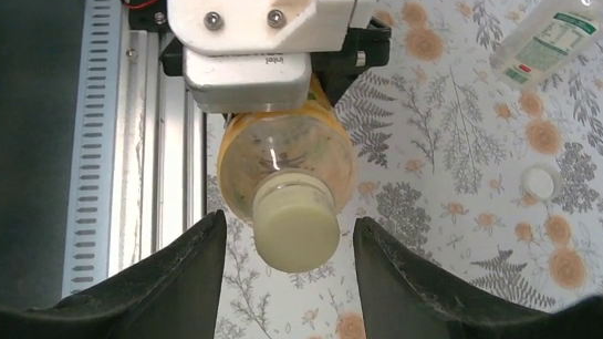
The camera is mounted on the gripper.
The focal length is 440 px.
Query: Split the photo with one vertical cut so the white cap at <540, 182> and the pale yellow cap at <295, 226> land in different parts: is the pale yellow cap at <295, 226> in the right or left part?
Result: left
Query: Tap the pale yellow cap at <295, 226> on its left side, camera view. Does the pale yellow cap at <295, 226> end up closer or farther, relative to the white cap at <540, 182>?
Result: closer
